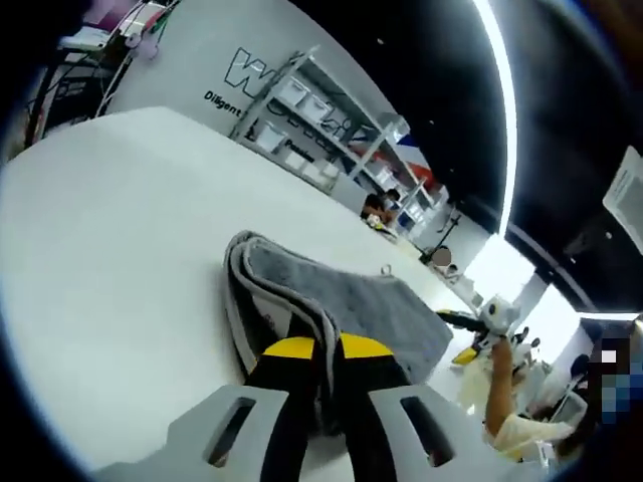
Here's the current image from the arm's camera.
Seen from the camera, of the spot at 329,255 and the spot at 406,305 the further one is the spot at 329,255.
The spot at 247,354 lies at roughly 106 millimetres from the camera.
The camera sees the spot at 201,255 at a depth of 161 millimetres.
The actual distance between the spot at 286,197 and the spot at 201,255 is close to 426 millimetres.
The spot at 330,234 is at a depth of 526 millimetres.
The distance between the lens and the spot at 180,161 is 285 millimetres.
